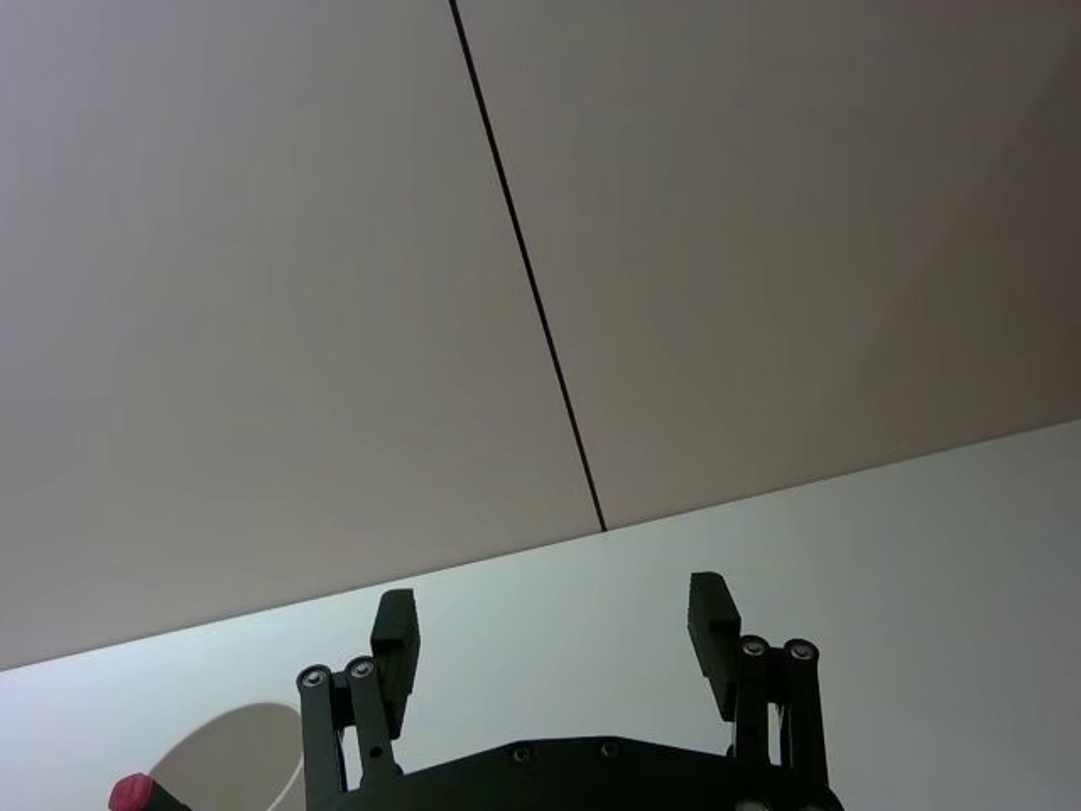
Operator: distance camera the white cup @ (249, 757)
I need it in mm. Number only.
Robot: 348
